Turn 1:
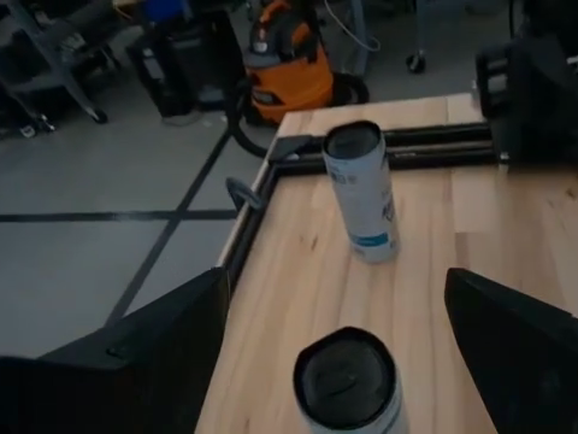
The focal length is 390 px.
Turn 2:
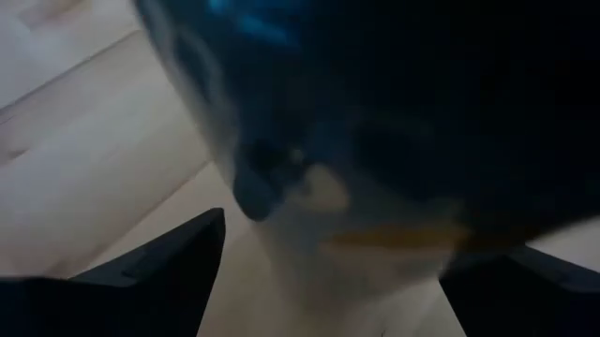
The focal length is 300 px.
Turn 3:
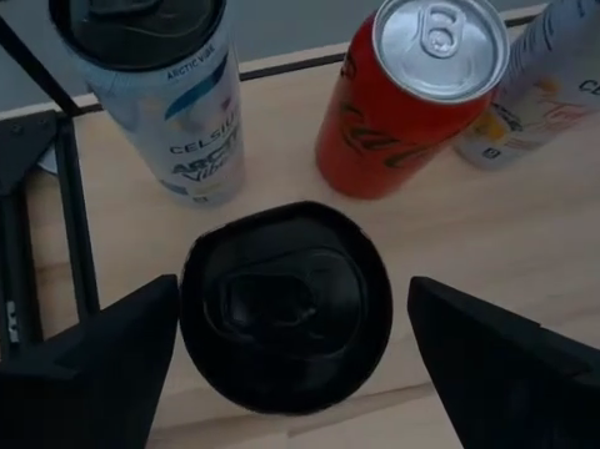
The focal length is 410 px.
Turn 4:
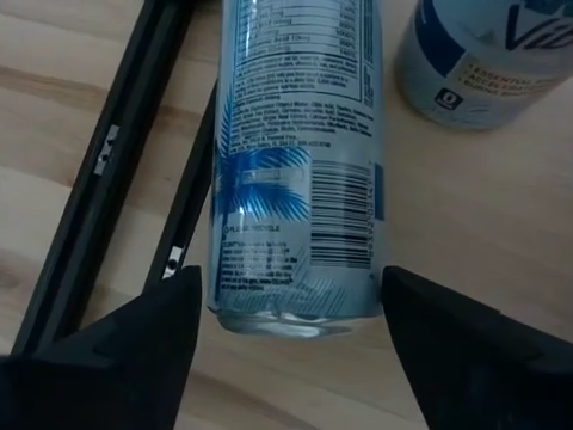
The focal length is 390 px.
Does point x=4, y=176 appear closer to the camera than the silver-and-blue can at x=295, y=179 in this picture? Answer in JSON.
{"estimate": false}
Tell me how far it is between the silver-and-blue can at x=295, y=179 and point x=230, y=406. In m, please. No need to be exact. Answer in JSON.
{"estimate_m": 0.1}
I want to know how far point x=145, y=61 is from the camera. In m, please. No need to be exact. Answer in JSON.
{"estimate_m": 0.2}
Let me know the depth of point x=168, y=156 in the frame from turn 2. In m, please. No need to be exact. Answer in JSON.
{"estimate_m": 0.2}
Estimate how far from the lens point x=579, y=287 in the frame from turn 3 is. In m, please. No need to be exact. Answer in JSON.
{"estimate_m": 0.3}
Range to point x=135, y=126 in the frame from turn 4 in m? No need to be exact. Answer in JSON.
{"estimate_m": 0.2}
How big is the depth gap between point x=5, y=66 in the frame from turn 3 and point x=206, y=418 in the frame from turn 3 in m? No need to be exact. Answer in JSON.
{"estimate_m": 0.9}
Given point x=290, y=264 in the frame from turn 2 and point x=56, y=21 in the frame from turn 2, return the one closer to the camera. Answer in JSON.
{"estimate": "point x=290, y=264 in the frame from turn 2"}
